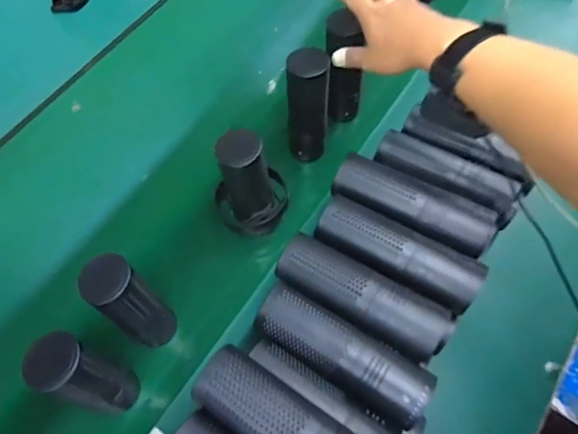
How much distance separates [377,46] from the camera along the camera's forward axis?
489mm

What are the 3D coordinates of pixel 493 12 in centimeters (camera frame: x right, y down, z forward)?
(39.5, -39.6, 88.0)

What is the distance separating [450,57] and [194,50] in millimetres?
693

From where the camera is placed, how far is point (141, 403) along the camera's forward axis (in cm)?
54.3

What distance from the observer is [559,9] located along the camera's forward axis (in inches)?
33.16

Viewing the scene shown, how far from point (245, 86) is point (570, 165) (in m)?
0.816

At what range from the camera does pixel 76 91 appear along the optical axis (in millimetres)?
776

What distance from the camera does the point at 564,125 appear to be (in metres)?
0.339

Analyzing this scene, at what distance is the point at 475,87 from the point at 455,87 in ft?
0.086

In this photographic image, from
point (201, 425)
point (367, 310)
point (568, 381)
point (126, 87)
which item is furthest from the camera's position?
point (126, 87)

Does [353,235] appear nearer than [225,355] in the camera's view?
No

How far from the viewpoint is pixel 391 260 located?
1.424 ft

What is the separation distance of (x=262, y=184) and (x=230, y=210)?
7.1 cm

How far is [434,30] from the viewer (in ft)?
1.452

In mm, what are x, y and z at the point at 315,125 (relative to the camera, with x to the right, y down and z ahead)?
(37, -130, 620)

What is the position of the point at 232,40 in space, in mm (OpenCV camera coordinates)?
(-134, -409, 999)

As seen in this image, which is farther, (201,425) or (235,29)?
(235,29)

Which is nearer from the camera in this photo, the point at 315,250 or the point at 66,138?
the point at 315,250

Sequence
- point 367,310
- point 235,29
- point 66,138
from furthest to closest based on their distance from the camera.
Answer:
point 235,29, point 66,138, point 367,310

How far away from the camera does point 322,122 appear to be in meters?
0.623

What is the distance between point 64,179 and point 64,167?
22 mm

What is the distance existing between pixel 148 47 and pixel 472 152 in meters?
0.683

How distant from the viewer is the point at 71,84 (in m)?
0.761
